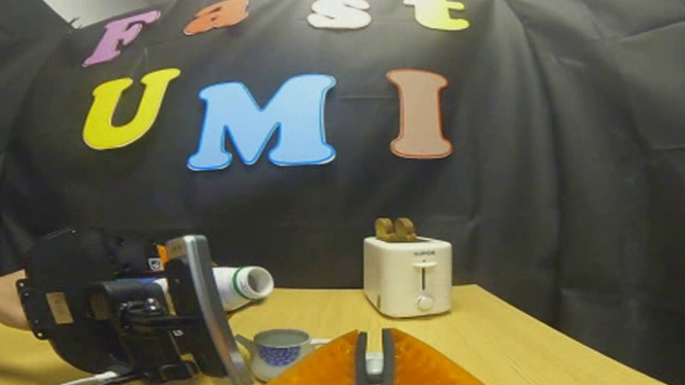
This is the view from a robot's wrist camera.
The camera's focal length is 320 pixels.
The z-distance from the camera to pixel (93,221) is 66.7 centimeters.
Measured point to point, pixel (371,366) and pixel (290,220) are 63.6 centimeters apart.
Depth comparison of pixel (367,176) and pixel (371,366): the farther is pixel (367,176).
